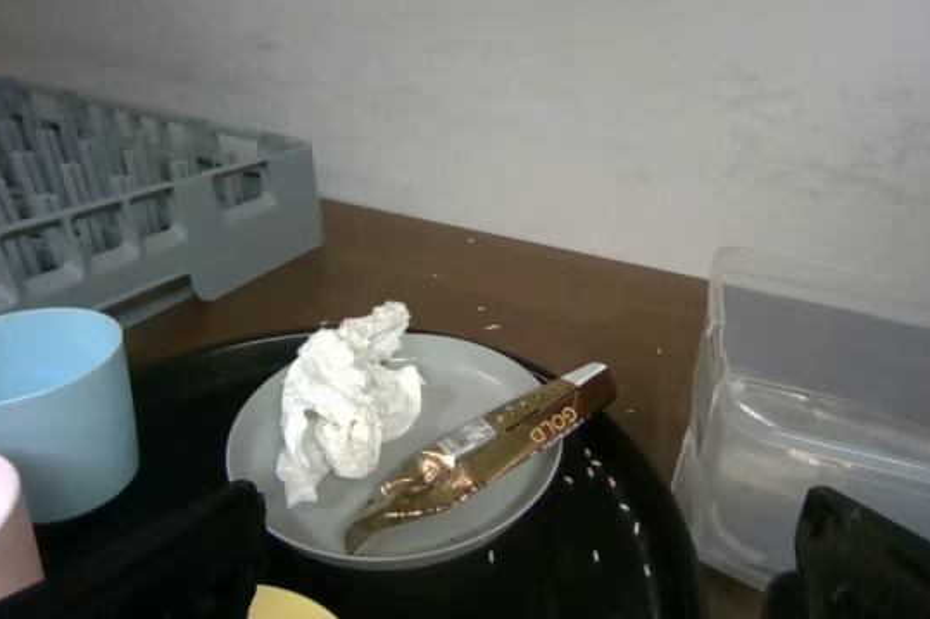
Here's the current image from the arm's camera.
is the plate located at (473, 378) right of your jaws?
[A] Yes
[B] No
B

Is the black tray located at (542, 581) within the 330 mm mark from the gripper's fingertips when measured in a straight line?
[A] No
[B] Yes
B

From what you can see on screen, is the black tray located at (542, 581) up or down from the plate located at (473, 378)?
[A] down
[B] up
A

